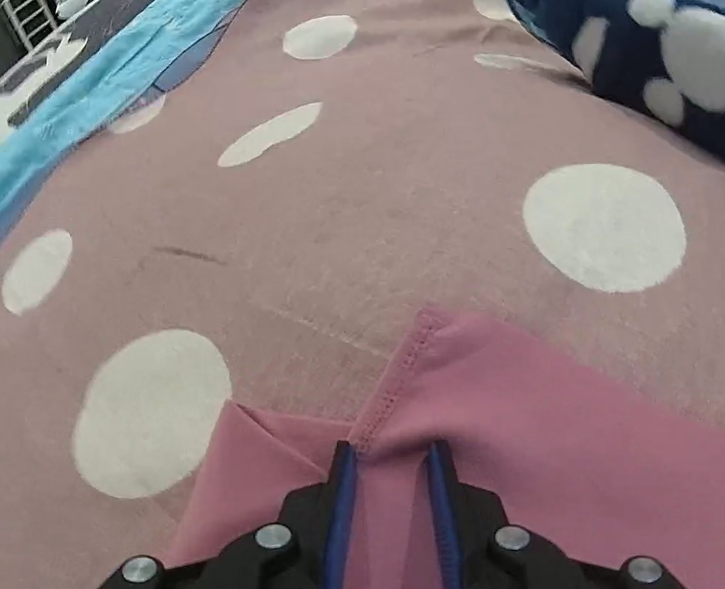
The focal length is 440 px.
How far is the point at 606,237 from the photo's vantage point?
0.15 metres

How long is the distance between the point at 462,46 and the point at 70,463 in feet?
1.23

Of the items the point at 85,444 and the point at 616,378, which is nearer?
the point at 616,378

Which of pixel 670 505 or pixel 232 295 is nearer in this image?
pixel 670 505

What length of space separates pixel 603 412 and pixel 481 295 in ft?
0.18

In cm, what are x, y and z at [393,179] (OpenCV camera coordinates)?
(1.3, -5.0, 18.8)

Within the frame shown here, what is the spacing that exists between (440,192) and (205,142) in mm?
184

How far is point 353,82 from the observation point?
277 millimetres

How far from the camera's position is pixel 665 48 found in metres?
0.17

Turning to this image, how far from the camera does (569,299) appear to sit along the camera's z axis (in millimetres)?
135

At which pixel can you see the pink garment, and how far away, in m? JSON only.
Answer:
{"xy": [604, 484], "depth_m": 0.098}

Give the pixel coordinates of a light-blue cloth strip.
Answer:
[31,126]

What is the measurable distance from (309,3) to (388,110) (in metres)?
0.27

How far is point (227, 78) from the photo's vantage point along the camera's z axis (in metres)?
0.34

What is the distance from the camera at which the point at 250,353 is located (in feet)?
0.49

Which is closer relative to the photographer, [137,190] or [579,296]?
[579,296]

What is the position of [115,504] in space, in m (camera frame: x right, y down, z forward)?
(-0.088, 0.070, 0.123)

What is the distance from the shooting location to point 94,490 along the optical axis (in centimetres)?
12.7

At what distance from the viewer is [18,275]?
0.24 meters
